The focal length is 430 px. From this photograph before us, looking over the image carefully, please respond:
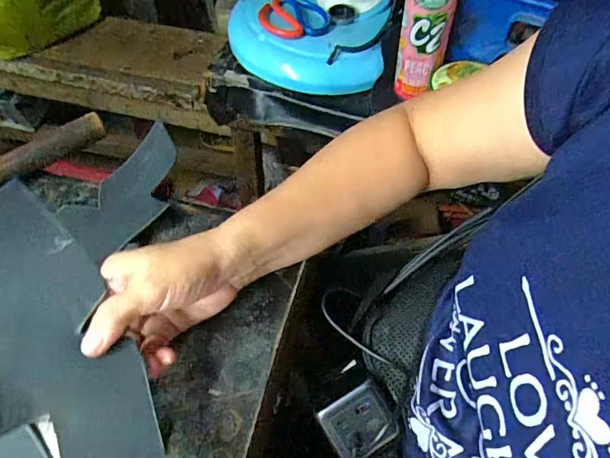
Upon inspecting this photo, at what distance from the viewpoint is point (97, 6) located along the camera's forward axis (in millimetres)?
1080

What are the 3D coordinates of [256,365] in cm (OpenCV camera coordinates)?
(-3.5, 10.2, 31.9)

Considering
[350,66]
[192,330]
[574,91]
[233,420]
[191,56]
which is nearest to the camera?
[574,91]

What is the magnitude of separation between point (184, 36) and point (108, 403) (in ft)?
3.21

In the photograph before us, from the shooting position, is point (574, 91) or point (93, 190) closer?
point (574, 91)

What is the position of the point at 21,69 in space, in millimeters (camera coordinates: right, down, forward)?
(-661, -372, 1057)

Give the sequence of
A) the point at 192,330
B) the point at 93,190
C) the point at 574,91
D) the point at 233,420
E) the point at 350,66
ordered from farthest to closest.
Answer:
1. the point at 350,66
2. the point at 93,190
3. the point at 192,330
4. the point at 233,420
5. the point at 574,91

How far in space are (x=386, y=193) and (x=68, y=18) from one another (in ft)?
3.23

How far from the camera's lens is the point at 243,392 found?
30.9 cm

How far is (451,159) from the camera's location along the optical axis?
0.35 meters

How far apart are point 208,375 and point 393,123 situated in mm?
254

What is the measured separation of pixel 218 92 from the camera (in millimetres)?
695

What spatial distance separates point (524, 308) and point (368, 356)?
0.487 ft

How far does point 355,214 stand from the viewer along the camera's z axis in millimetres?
365

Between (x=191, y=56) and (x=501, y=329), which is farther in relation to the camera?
(x=191, y=56)

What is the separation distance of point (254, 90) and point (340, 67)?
13.6 cm

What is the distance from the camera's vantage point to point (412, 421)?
31.0cm

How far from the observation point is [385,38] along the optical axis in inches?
25.30

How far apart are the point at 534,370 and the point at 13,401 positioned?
0.29m

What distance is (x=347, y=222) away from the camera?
1.194 ft

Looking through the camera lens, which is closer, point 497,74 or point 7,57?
point 497,74

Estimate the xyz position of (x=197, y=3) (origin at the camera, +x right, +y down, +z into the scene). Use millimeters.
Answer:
(-461, -969, 1933)

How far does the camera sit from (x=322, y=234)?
0.36 meters
